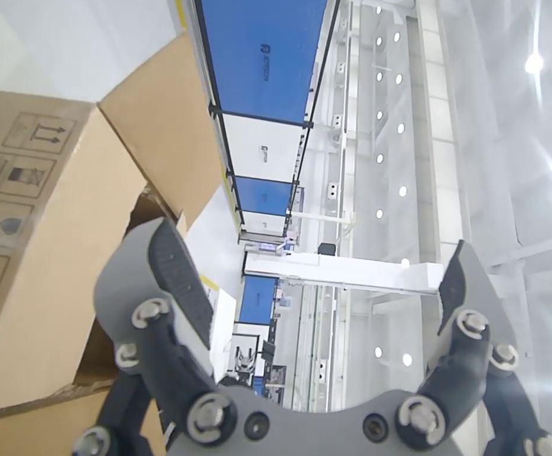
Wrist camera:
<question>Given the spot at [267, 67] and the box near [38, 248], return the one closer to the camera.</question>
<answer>The box near [38, 248]</answer>
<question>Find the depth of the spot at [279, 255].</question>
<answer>About 6.54 metres</answer>
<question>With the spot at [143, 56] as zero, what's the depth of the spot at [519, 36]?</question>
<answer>About 1.96 metres</answer>
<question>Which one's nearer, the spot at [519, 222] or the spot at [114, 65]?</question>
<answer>The spot at [114, 65]</answer>
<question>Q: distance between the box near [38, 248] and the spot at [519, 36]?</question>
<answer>About 6.11 metres</answer>
